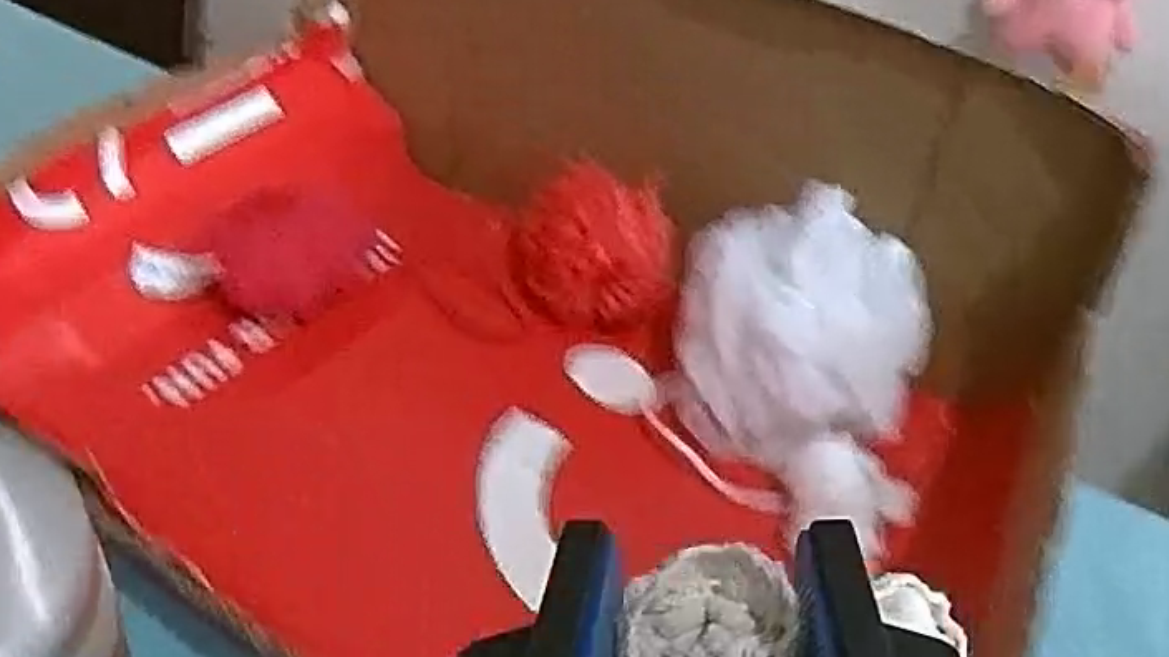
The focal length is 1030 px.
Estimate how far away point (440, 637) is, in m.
0.270
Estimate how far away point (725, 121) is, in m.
0.412
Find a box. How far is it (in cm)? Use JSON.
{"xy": [509, 45], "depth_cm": 43.5}
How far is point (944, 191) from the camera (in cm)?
38.7
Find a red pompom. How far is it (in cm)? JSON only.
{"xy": [592, 241], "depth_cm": 38.2}
